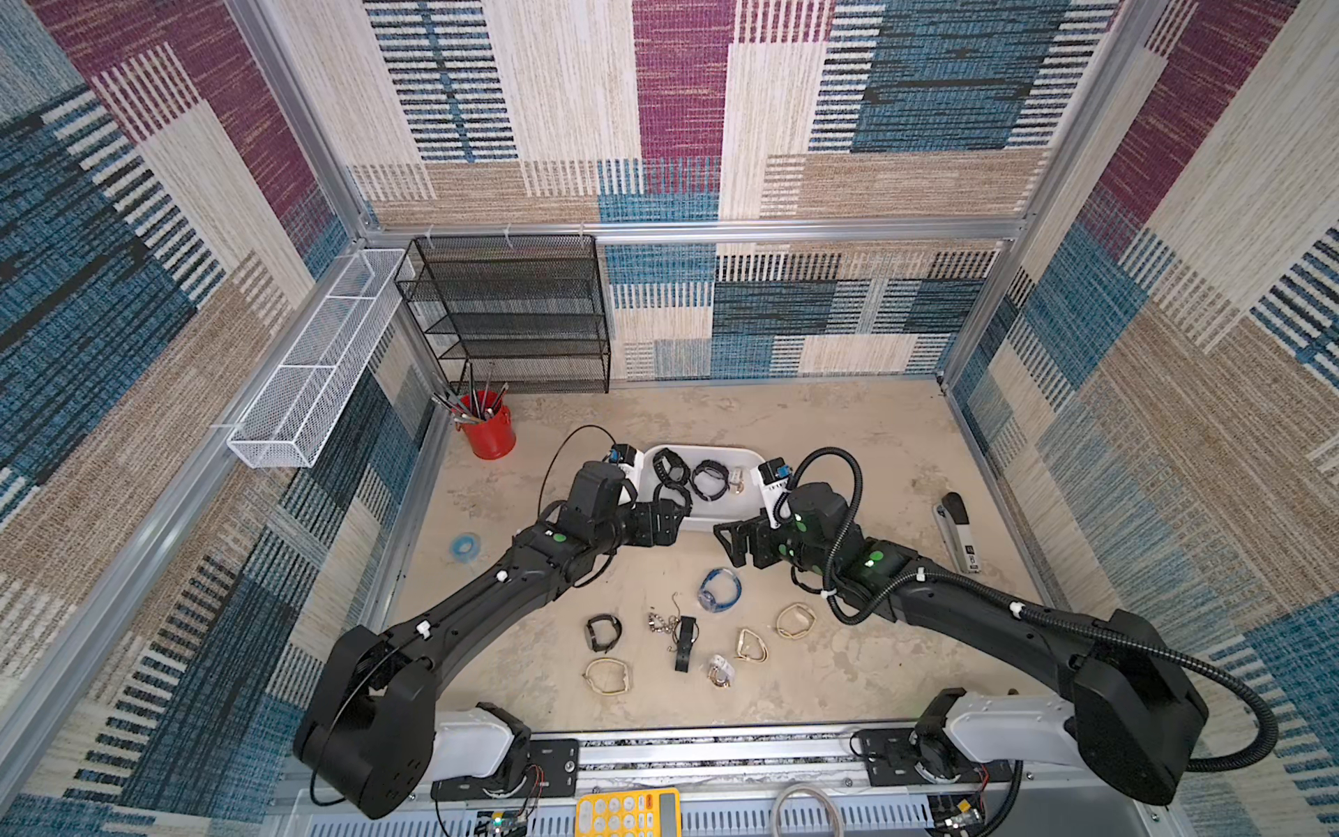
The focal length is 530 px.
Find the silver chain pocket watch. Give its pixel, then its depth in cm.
(656, 623), 87.7 cm
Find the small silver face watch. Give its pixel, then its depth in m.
(721, 674), 0.792 m
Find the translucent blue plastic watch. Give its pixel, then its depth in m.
(720, 590), 0.920 m
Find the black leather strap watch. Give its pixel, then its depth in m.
(688, 631), 0.877 m
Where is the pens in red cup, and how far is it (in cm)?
(476, 411), 107.0 cm
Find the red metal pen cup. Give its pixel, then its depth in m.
(492, 436), 1.102 m
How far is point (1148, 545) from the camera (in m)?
0.749
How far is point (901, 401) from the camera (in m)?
1.209
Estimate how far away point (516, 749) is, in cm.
65.8
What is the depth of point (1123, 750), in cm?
42.0
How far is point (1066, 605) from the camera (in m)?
0.919
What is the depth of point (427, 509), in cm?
103.8
